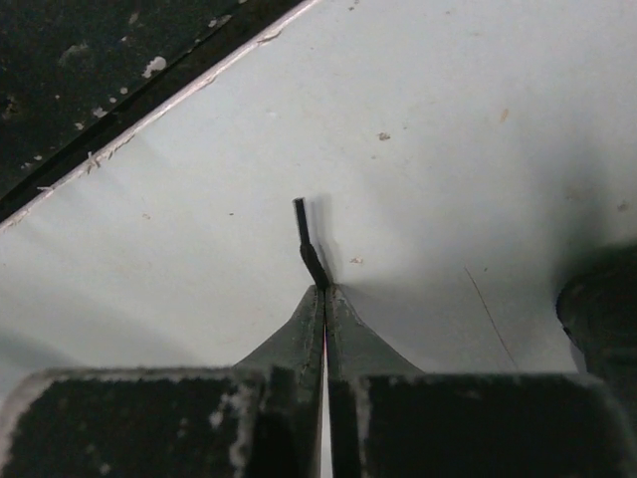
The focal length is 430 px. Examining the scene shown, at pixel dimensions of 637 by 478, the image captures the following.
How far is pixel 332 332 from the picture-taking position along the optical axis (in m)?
0.099

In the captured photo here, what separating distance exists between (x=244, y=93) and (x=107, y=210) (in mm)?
58

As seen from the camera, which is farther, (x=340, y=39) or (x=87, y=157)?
(x=87, y=157)

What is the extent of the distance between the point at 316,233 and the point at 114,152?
0.198 feet

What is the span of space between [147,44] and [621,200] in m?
0.132

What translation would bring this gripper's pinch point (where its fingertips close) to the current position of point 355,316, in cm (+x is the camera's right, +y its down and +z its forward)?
(0.8, 0.2, -3.9)

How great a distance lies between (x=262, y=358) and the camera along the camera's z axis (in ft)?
0.275

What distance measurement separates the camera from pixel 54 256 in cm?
14.2

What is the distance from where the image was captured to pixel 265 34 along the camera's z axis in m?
0.093

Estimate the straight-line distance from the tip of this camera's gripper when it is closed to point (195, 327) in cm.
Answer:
5.5

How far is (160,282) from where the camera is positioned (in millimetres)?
149

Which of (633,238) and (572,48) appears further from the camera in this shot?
(633,238)

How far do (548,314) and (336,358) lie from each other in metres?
0.112

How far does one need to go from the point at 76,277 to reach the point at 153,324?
0.109ft

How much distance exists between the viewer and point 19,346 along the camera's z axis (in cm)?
17.9

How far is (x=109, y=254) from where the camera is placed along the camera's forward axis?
0.461 feet

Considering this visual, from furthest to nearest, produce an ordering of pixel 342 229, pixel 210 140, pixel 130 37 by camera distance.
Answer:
pixel 342 229 → pixel 210 140 → pixel 130 37

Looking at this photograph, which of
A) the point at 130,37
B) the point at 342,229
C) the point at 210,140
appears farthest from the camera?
the point at 342,229

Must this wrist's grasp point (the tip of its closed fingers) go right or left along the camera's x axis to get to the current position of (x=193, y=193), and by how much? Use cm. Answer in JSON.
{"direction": "left", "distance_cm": 3.7}

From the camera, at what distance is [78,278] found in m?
0.149

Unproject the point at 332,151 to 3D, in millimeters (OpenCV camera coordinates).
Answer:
(4, -23, 113)

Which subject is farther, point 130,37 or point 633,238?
point 633,238

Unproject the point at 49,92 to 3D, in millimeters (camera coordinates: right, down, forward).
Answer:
(-63, -34, 100)

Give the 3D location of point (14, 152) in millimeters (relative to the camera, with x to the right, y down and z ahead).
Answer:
(-79, -22, 111)

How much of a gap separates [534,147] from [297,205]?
0.066 metres

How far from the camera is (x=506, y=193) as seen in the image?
12.1cm

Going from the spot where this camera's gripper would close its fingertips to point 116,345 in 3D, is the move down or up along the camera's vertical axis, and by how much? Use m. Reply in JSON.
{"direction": "down", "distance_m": 0.026}
